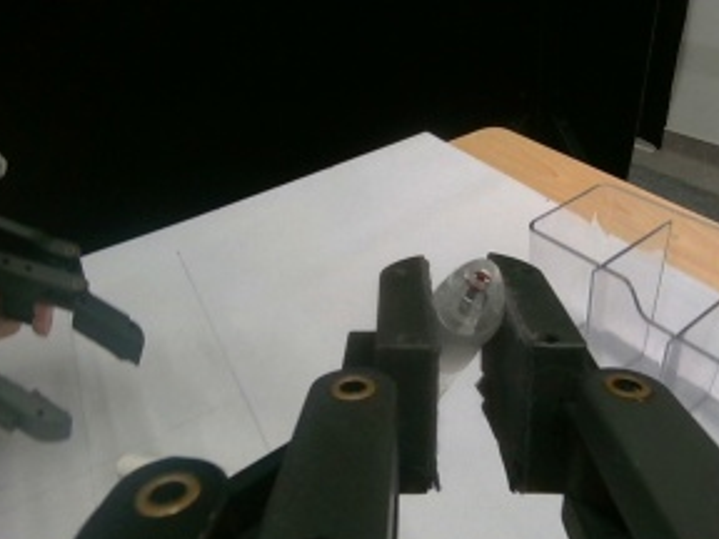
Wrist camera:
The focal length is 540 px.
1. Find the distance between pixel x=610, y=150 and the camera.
134.8 cm.
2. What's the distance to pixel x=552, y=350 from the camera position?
7.3 cm.
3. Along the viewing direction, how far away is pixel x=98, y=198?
91.3 cm.
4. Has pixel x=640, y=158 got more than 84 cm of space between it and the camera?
Yes.
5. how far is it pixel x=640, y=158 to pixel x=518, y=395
193.6 cm.
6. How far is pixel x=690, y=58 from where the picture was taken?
159.7 cm.
